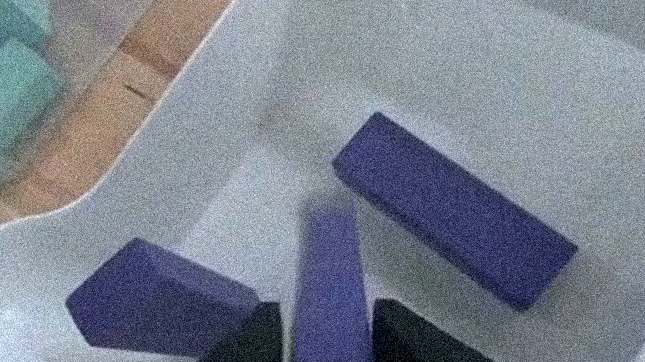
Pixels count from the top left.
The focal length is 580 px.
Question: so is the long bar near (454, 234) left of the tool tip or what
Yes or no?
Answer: no

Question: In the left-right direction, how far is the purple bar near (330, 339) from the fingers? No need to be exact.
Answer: left: 1 mm

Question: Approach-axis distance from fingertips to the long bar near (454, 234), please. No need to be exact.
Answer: around 68 mm

